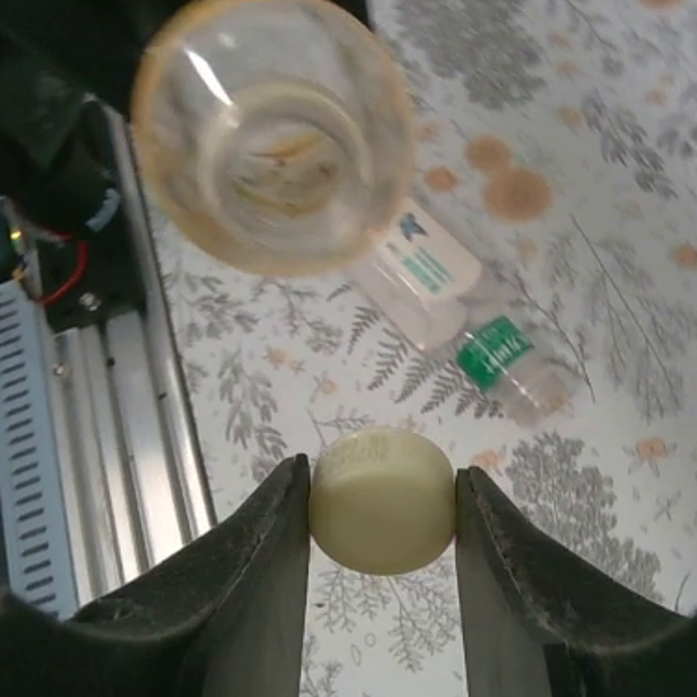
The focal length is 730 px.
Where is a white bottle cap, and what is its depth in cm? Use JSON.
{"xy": [381, 493], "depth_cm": 13.8}
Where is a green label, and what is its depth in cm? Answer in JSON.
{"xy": [495, 352], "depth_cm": 41.6}
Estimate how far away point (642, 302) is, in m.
0.47
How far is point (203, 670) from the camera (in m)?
0.06
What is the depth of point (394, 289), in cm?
44.2
